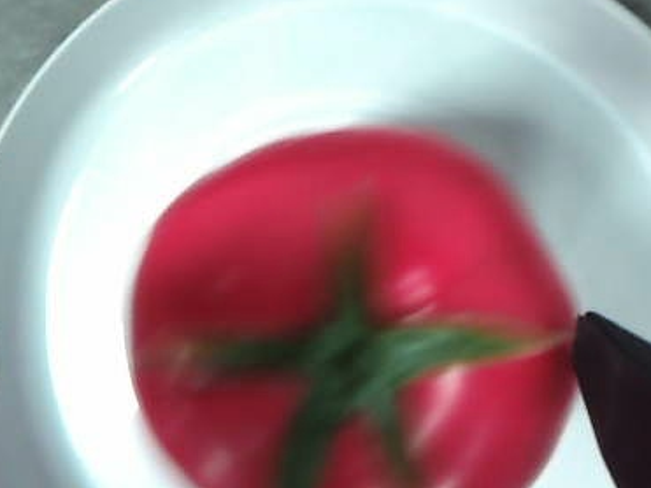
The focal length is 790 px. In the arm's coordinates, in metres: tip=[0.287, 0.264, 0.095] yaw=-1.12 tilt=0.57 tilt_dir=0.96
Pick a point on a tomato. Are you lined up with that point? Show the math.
Tomato: at (351, 336)
Going straight down, the gripper lands at: (294, 338)
Offset right in the image ~ 0.009 m
Offset up in the image ~ 0.001 m
Image right, in the arm's axes = (cos(yaw), sin(yaw)) = (cos(-1.12), sin(-1.12)) = (0.436, -0.900)
Image up, in the arm's axes = (-sin(yaw), cos(yaw)) = (0.900, 0.436)
Move = offset right * image right + offset up * image up = 0.009 * (0.436, -0.900) + 0.001 * (0.900, 0.436) = (0.005, -0.008) m
Goal = tip + move = (0.287, 0.264) + (0.005, -0.008) = (0.292, 0.256) m
Length of the move = sqrt(0.005**2 + (-0.008)**2) = 0.009 m
Lined up (within 0.02 m)? 0.009 < 0.02, so yes
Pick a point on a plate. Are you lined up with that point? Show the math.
Plate: at (146, 81)
Going straight down, the gripper lands at: (294, 338)
Offset right in the image ~ -0.054 m
Offset up in the image ~ 0.055 m
Image right, in the arm's axes = (cos(yaw), sin(yaw)) = (cos(-1.12), sin(-1.12)) = (0.436, -0.900)
Image up, in the arm's axes = (-sin(yaw), cos(yaw)) = (0.900, 0.436)
Move = offset right * image right + offset up * image up = -0.054 * (0.436, -0.900) + 0.055 * (0.900, 0.436) = (0.026, 0.073) m
Goal = tip + move = (0.287, 0.264) + (0.026, 0.073) = (0.313, 0.337) m
Length of the move = sqrt(0.026**2 + 0.073**2) = 0.077 m
Lined up (within 0.02 m)? 0.077 >= 0.02, so no
